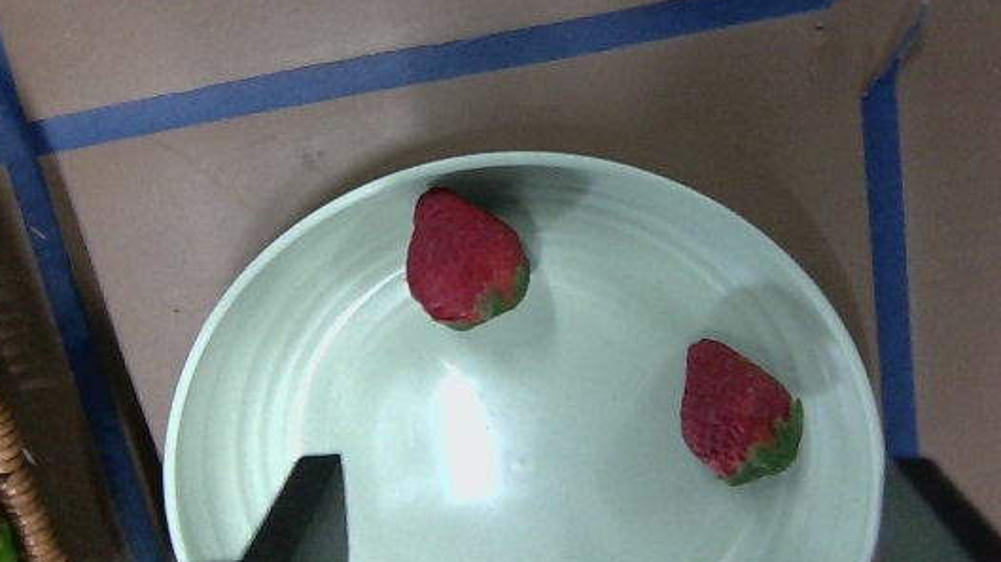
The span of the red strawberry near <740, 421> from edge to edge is 4 centimetres.
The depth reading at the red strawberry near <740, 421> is 23 centimetres.
